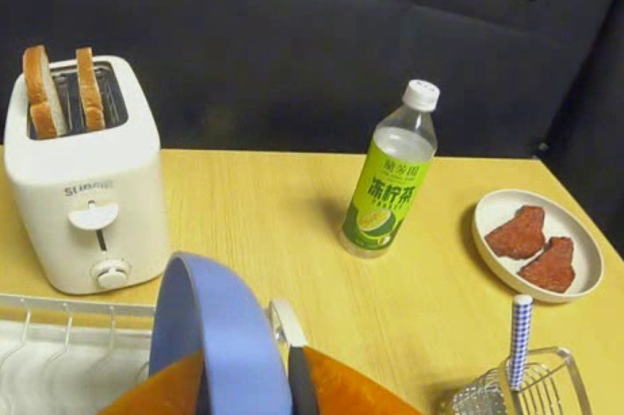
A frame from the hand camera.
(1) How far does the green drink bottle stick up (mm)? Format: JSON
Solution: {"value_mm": 206}
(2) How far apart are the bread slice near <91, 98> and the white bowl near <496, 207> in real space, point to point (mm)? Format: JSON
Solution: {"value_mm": 498}
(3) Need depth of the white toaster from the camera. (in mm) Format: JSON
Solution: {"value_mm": 305}
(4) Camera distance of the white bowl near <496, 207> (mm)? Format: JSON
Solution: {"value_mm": 522}
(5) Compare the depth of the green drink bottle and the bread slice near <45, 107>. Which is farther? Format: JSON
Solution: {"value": "green drink bottle"}
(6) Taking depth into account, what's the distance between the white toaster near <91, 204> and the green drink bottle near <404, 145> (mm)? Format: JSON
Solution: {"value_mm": 263}
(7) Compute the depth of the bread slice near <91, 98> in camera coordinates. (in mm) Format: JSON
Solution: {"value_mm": 325}
